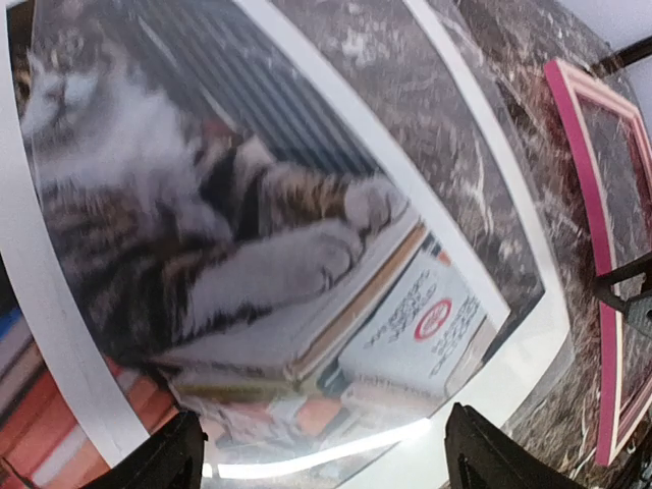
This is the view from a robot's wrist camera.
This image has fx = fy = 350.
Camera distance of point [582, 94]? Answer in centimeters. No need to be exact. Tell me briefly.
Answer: Close to 30 centimeters.
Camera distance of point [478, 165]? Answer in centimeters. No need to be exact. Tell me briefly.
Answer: Close to 21 centimeters.
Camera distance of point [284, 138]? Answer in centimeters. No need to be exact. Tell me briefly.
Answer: Close to 16 centimeters.
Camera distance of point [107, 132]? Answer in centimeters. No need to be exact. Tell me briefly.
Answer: Close to 13 centimeters.
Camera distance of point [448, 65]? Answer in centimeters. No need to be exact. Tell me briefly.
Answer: Close to 21 centimeters.
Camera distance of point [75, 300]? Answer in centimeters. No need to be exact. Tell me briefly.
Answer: Close to 12 centimeters.
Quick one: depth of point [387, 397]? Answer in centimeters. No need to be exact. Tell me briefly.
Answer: About 16 centimeters from the camera.
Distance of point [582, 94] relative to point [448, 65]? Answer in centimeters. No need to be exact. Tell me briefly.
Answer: Around 24 centimeters.
